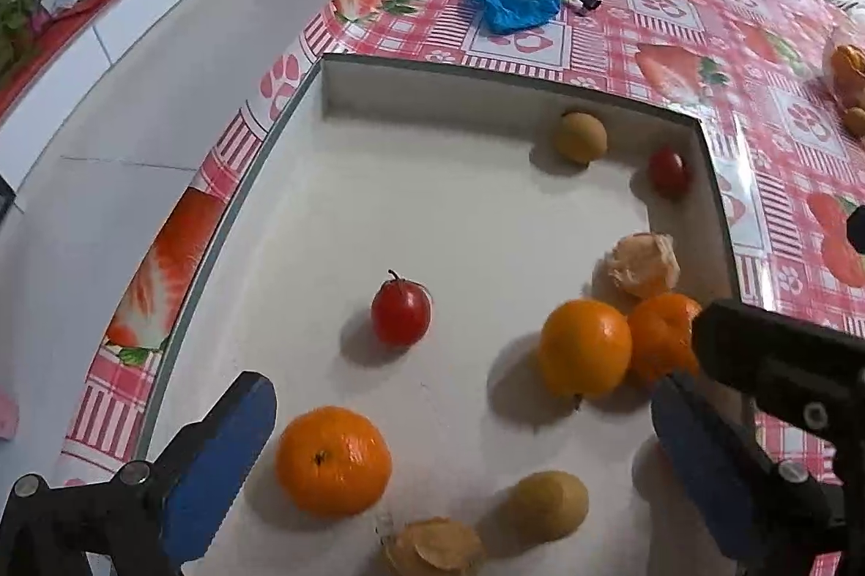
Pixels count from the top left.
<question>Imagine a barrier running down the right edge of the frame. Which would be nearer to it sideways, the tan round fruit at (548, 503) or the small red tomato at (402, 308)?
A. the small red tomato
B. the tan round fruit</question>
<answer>B</answer>
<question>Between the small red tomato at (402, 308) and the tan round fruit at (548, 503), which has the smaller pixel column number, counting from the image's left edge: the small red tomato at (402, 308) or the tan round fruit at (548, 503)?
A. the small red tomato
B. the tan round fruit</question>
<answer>A</answer>
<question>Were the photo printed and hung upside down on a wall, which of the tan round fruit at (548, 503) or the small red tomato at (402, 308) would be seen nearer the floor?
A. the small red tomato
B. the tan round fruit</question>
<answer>A</answer>
